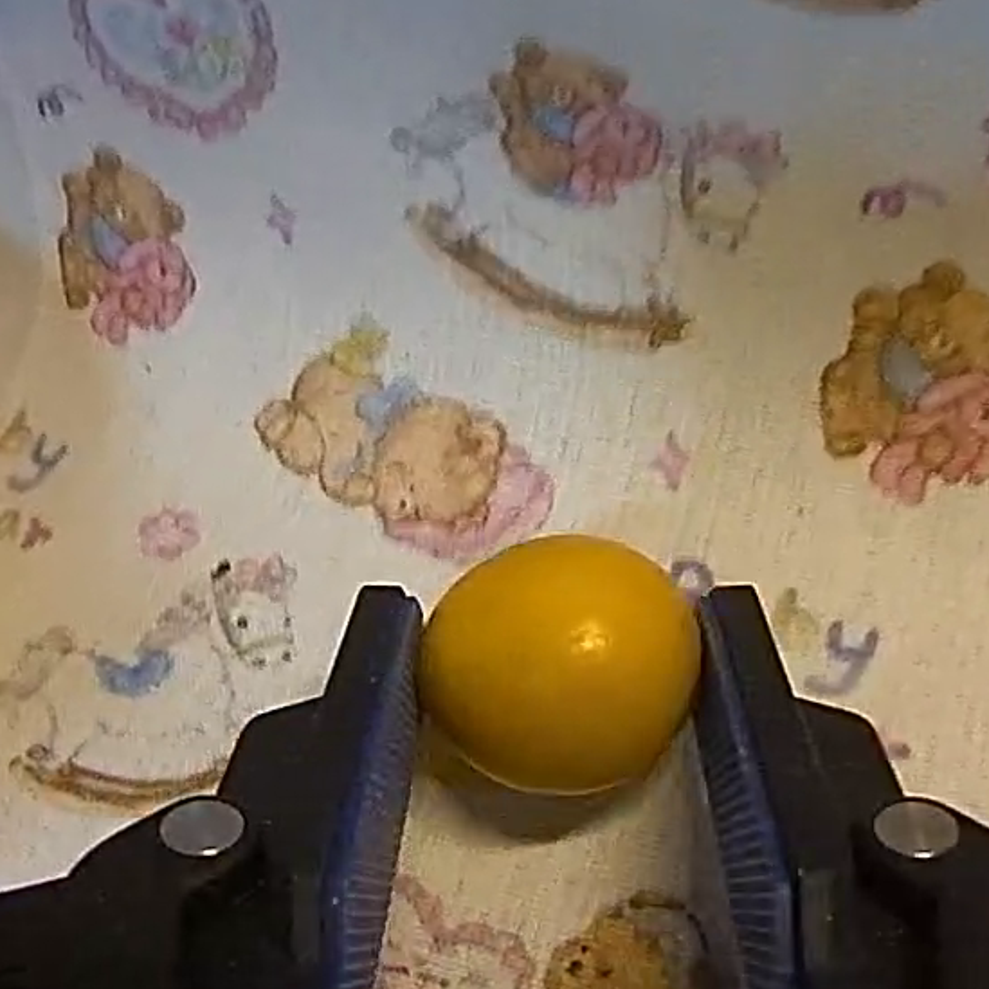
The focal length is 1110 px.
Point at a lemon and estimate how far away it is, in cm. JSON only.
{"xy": [561, 649], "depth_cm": 10.6}
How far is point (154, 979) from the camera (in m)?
0.06
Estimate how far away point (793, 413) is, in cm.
15.3
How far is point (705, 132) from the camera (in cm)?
13.6
